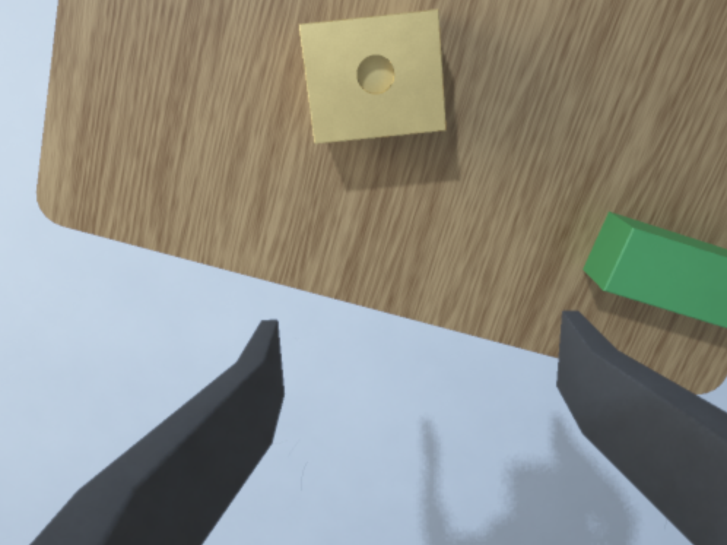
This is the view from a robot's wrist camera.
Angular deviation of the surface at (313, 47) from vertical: 90°
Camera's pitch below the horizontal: 70°
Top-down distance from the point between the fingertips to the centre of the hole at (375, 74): 0.06 m
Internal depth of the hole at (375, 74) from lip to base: 0.01 m
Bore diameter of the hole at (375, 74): 0.02 m
